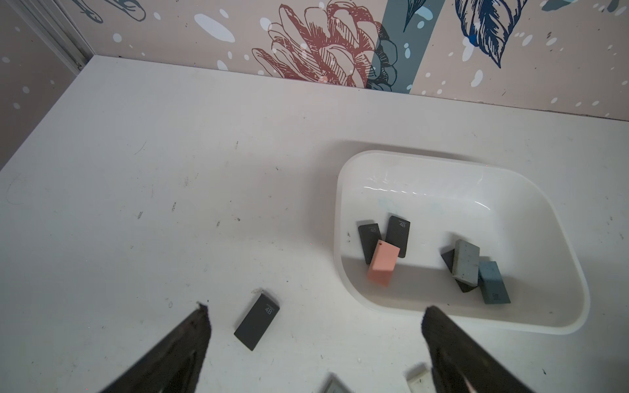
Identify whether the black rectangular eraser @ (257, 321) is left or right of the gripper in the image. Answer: Left.
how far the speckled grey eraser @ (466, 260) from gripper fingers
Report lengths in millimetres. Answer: 243 millimetres.
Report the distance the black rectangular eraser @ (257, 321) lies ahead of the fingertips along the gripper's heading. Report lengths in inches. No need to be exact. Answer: 3 inches.
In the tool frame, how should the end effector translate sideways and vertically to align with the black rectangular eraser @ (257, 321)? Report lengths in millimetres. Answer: Left by 58 millimetres, down by 128 millimetres.
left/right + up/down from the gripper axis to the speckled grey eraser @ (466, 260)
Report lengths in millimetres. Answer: Right by 179 millimetres, down by 96 millimetres.
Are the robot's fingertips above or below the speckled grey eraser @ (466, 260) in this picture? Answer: Below.
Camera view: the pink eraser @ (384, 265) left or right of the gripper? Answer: Right.
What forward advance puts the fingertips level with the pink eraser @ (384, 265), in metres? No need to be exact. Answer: 0.13 metres.
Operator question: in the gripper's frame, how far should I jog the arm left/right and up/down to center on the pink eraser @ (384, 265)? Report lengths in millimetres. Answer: Right by 81 millimetres, down by 95 millimetres.
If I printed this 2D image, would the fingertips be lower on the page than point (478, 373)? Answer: No.
